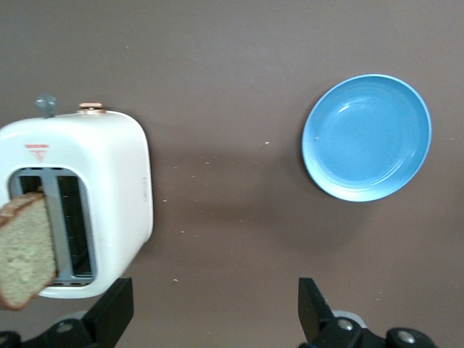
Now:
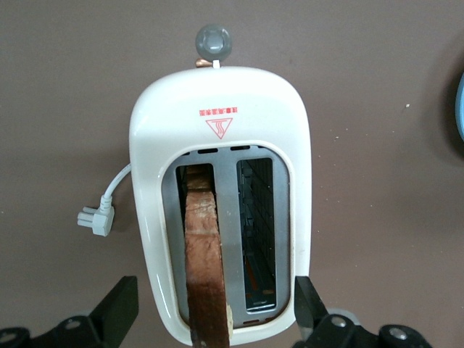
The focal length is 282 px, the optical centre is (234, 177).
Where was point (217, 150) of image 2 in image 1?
[41, 168]
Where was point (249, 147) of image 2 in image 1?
[62, 168]
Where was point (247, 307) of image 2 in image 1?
[75, 273]
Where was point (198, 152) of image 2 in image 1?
[30, 168]
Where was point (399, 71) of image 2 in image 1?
[257, 115]
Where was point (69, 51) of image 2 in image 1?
[8, 86]
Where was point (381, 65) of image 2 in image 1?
[242, 110]
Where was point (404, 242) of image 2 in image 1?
[274, 254]
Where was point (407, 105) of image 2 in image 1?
[267, 142]
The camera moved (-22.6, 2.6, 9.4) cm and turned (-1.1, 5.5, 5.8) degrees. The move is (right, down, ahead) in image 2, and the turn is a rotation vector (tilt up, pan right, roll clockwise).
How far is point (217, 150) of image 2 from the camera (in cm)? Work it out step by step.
In image 1: (41, 168)
Lens distortion: small
With the camera's turn undone = (41, 168) rotated by (1.1, -5.5, -5.8) degrees = (-2, 184)
Shift in x = -2 − 217 = -219 px
Pixels from centre = -2 − 234 = -236 px
Depth = (focal length × move right − pixels from centre × move ahead) ÷ shift = (282 × (-22.6) − (-236) × 9.4) ÷ (-219) = (-6373.2 − (-2218.4)) ÷ (-219) = -4154.8 ÷ (-219) = 19.0 cm
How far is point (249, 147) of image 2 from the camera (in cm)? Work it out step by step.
In image 1: (62, 168)
Lens distortion: small
With the camera's turn undone = (62, 168) rotated by (1.1, -5.5, -5.8) degrees = (22, 182)
Shift in x = 22 − 249 = -227 px
Pixels from centre = 22 − 234 = -212 px
Depth = (focal length × move right − pixels from centre × move ahead) ÷ shift = (282 × (-22.6) − (-212) × 9.4) ÷ (-227) = (-6373.2 − (-1992.8)) ÷ (-227) = -4380.4 ÷ (-227) = 19.3 cm
